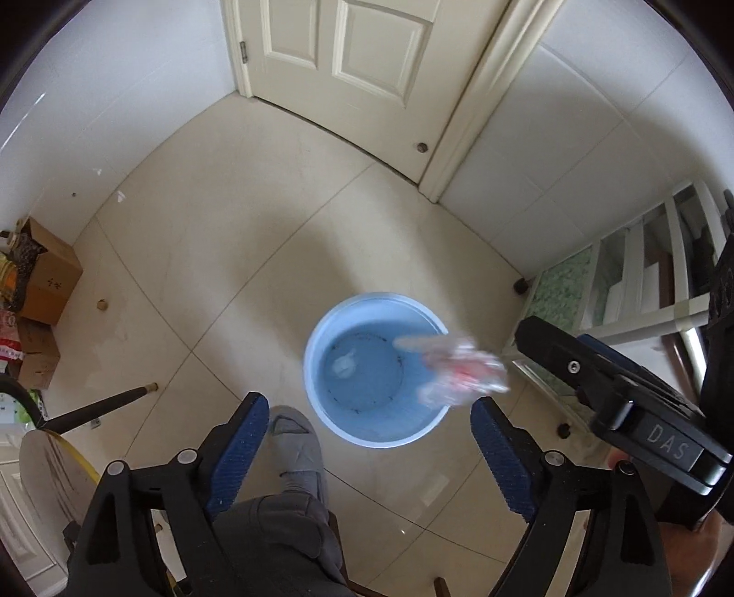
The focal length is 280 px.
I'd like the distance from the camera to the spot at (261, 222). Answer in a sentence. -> The photo places the spot at (261, 222) at a depth of 68.9 centimetres.
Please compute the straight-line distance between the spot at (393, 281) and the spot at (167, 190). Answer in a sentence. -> As the crow flies, the spot at (393, 281) to the spot at (167, 190) is 75.0 centimetres.
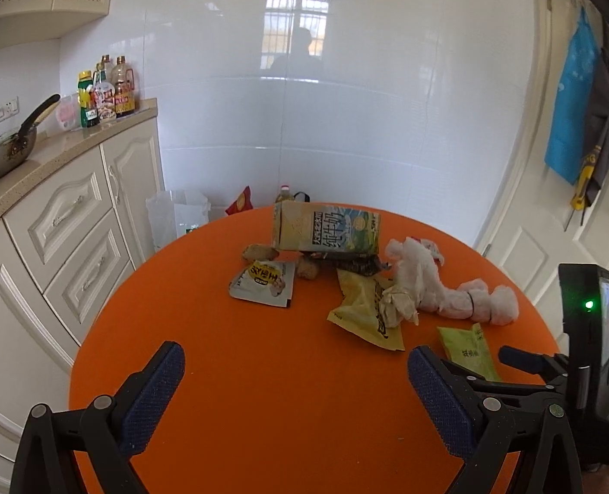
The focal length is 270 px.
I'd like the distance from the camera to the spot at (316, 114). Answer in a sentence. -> The photo places the spot at (316, 114) at a depth of 91.6 centimetres.
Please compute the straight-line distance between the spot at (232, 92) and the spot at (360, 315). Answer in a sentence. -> As the crow flies, the spot at (232, 92) to the spot at (360, 315) is 94.2 centimetres.
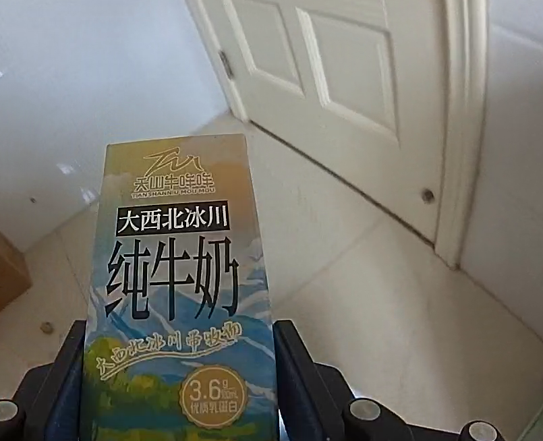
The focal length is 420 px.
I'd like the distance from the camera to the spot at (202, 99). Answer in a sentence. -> The photo places the spot at (202, 99) at a depth of 148.9 centimetres.
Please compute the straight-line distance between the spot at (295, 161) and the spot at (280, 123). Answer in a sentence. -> As the crow flies, the spot at (295, 161) to the spot at (280, 123) is 13.2 centimetres.
